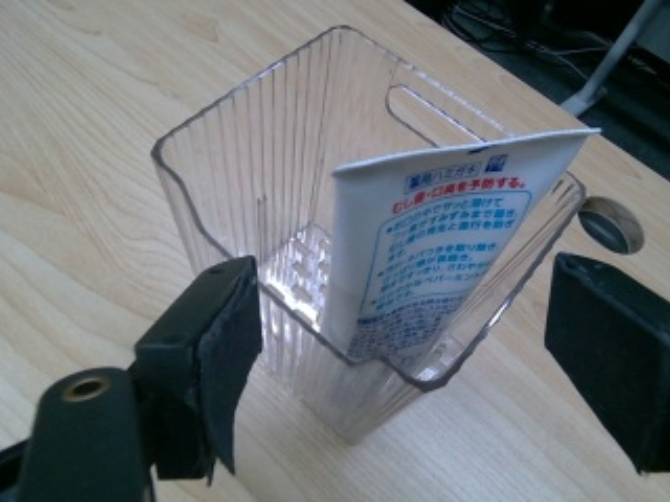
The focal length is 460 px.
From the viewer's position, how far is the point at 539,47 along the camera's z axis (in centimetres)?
166.5

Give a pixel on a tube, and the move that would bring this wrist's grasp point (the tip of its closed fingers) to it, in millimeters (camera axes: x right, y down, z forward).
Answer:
(449,245), offset (12, -10, 0)

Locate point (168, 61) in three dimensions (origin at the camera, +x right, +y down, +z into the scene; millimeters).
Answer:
(-115, -132, 323)

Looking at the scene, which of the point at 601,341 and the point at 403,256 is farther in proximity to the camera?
the point at 403,256

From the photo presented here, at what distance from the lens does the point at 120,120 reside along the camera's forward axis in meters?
0.287

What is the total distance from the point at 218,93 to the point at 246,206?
15.2 cm

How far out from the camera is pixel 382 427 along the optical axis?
209 millimetres

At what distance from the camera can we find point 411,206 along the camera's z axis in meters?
0.097

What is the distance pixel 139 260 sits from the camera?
9.32 inches

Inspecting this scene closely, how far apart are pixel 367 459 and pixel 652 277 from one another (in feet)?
0.741

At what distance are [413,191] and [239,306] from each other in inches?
1.64

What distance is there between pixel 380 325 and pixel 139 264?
0.520ft

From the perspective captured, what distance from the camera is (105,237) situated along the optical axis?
241 mm

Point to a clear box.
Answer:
[237,189]

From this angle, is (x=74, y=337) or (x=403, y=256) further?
(x=74, y=337)

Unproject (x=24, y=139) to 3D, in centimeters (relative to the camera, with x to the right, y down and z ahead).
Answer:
(-17.4, -6.3, 26.7)

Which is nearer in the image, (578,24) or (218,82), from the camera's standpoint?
(218,82)

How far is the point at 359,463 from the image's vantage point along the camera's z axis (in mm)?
199

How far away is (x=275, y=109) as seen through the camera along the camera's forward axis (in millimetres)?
177
